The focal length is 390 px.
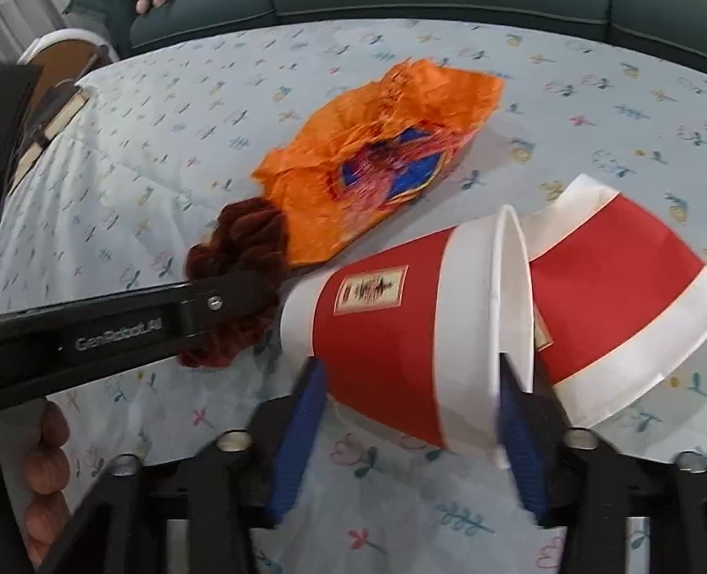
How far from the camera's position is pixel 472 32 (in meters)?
0.267

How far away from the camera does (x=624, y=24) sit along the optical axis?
415 mm

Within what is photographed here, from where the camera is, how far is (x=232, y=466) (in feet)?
0.243

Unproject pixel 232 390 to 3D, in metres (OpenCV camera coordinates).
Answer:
(-0.061, 0.051, 0.184)

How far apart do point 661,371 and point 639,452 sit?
4.0cm

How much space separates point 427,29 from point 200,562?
0.368 m

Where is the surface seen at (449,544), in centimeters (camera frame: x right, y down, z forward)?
(3.4, 10.2, 12.6)

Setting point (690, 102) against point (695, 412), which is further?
point (690, 102)

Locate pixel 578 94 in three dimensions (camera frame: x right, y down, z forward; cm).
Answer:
(14.7, -13.0, 20.7)

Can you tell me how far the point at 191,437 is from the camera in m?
0.178

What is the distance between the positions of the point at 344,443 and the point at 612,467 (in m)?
0.116

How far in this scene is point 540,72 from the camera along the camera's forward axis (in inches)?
8.86

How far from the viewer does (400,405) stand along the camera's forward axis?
0.377 ft

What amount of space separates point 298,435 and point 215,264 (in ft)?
0.405

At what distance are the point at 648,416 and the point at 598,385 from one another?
4.2 centimetres

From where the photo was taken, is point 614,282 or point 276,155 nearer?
point 614,282

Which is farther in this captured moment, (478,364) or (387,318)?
(387,318)

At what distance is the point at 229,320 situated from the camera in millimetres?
171

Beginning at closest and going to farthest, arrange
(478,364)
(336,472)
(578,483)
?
(578,483)
(478,364)
(336,472)

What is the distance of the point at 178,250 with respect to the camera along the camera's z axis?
0.784 feet

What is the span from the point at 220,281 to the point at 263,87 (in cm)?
22.3

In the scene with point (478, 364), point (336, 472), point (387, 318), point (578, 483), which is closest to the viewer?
point (578, 483)

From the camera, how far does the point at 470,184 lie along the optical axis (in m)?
0.198
